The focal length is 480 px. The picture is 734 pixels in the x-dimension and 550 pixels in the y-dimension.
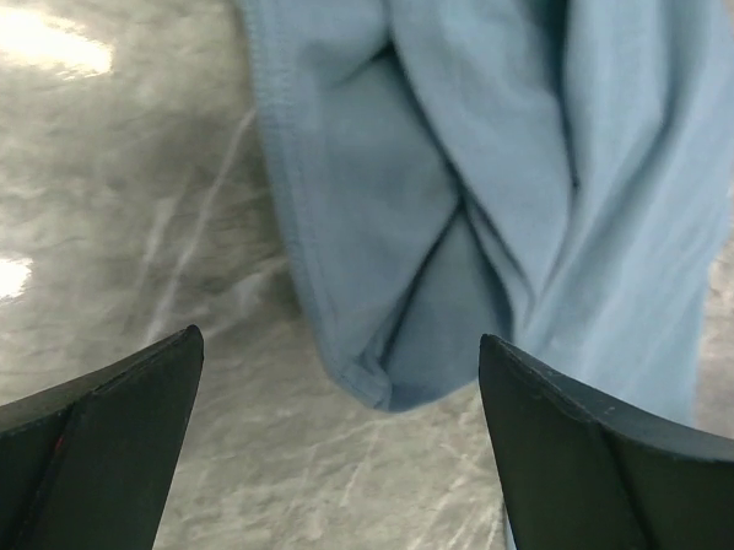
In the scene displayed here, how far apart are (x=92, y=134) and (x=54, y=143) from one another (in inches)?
0.45

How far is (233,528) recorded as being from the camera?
0.725ft

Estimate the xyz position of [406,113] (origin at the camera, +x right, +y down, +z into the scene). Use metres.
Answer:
(0.015, -0.061, 0.182)

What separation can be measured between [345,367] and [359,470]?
9.4cm

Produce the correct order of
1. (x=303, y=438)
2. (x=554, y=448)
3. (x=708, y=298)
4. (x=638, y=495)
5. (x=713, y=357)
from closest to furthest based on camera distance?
(x=638, y=495) → (x=554, y=448) → (x=303, y=438) → (x=708, y=298) → (x=713, y=357)

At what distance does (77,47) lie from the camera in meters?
0.145

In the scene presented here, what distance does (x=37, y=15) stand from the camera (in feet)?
0.454

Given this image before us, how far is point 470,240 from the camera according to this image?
199 millimetres

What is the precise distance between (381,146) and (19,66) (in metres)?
0.116

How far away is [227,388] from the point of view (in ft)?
0.654

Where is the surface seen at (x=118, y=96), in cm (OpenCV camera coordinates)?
(-8.0, -5.7, 15.3)

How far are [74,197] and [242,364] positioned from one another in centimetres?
8.8

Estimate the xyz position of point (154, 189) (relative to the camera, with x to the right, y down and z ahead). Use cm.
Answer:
(-7.4, -3.0, 16.5)

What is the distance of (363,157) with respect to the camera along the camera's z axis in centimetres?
17.8

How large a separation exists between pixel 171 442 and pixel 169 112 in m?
0.107

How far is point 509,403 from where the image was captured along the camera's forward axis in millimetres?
119

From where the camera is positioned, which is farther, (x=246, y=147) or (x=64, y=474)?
(x=246, y=147)

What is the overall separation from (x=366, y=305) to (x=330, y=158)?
0.055m

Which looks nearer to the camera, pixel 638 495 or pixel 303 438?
pixel 638 495

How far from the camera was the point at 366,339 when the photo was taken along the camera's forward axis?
0.606 ft

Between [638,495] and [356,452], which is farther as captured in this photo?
[356,452]

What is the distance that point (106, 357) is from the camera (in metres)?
0.174

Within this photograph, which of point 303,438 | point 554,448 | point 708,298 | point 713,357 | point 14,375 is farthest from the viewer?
point 713,357
